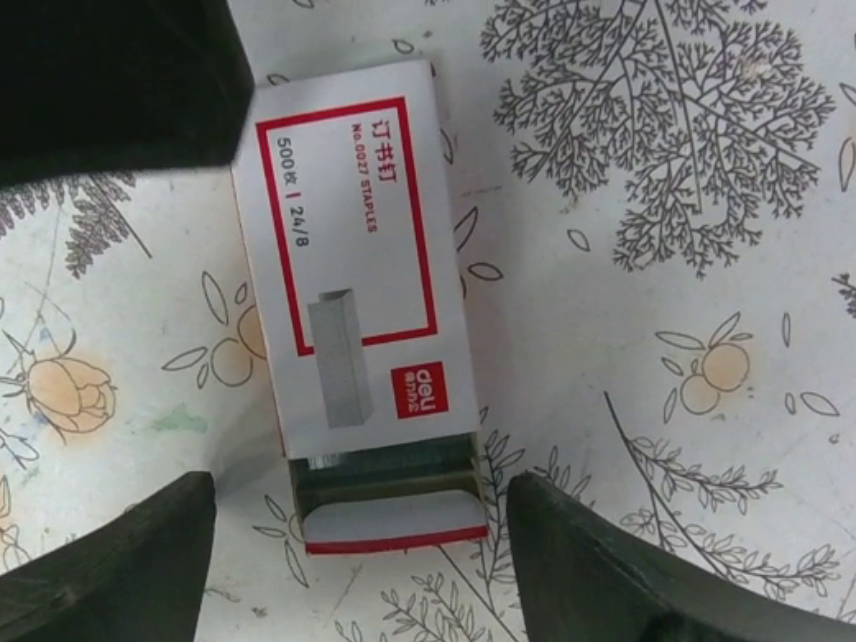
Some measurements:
The distance separating the staples at 390,473 from the fingertips is 7 mm.
